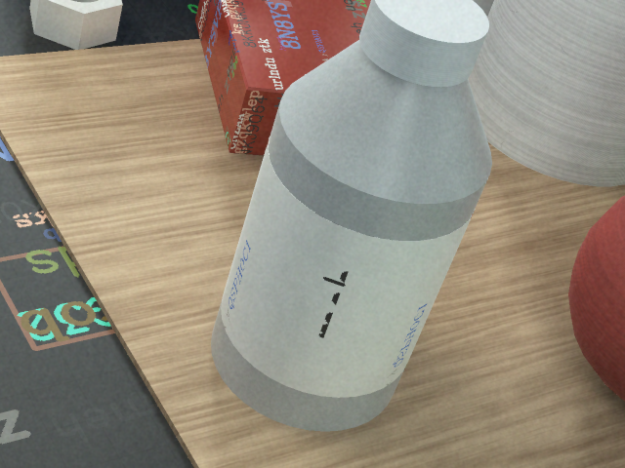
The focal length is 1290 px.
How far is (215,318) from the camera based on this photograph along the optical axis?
40.1cm

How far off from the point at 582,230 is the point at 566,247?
15 millimetres

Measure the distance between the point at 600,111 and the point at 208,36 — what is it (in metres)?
0.154

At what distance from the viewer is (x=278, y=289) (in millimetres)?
349

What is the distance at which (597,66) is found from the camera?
480mm

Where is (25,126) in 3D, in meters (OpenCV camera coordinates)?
(-0.100, -0.038, 0.450)

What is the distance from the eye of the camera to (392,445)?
38.0 centimetres

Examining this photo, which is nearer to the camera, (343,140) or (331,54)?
(343,140)

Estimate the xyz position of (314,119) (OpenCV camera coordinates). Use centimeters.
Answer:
(0.1, -2.9, 32.7)

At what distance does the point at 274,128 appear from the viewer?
341mm

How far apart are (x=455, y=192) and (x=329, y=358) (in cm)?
6.2

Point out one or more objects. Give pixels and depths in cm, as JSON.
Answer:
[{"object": "bottle", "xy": [355, 218], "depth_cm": 32.6}]

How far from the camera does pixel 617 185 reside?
52.0cm

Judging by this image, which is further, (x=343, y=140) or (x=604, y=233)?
(x=604, y=233)

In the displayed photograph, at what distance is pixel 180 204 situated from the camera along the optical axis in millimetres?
439

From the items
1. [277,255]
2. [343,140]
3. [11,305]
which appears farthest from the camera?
[11,305]

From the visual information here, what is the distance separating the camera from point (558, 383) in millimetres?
419

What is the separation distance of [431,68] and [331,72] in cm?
2.9
